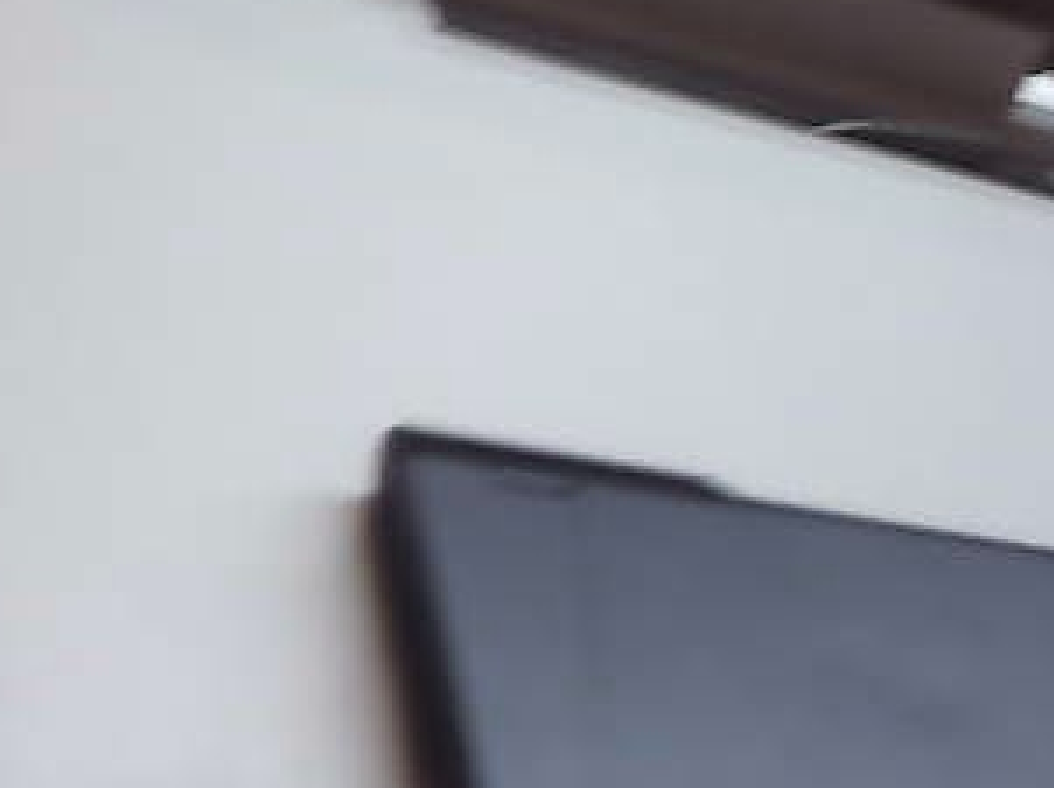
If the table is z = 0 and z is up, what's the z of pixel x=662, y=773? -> 1.9cm
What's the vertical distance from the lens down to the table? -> 26.1cm
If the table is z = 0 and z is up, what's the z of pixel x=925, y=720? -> 1.8cm
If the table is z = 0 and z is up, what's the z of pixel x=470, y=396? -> 0.0cm
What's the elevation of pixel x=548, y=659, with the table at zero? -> 2.1cm
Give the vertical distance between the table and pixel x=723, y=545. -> 2.1cm
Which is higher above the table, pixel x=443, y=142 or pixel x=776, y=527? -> pixel x=776, y=527
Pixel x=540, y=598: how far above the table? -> 2.1cm
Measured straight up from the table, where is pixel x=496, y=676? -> 2.1cm
